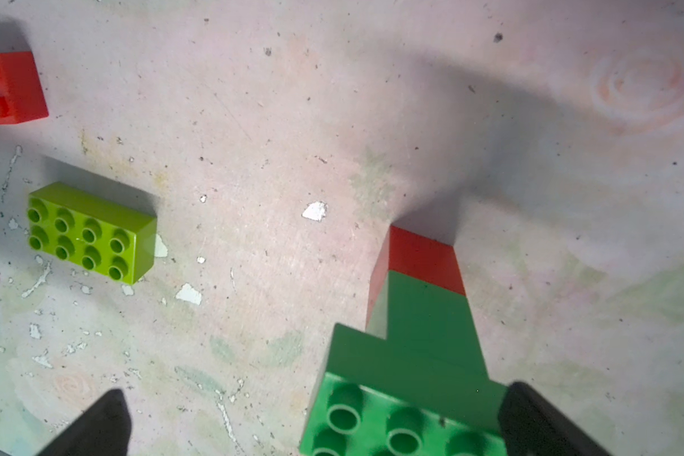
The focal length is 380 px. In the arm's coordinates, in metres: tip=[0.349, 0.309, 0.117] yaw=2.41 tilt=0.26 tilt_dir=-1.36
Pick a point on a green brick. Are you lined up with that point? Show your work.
Green brick: at (96, 234)
Going straight down, the gripper lands at: (314, 380)
Offset right in the picture ≈ -0.132 m
Offset up in the picture ≈ -0.008 m (measured in the arm's xy plane; from this camera angle, the point appears above the landing spot)
Picture right, in the arm's axes = (cos(yaw), sin(yaw)) = (cos(2.41), sin(2.41)) = (-0.744, 0.668)
Picture up, in the arm's axes = (-sin(yaw), cos(yaw)) = (-0.668, -0.744)
Move = offset right × picture right + offset up × picture up = -0.132 × (-0.744, 0.668) + (-0.008) × (-0.668, -0.744) = (0.104, -0.082) m
Target = tip + move = (0.349, 0.309) + (0.104, -0.082) = (0.453, 0.227) m
Distance to move = √(0.104² + (-0.082)²) = 0.132 m
Lined up (within 0.02 m)? 0.132 ≥ 0.02, so no
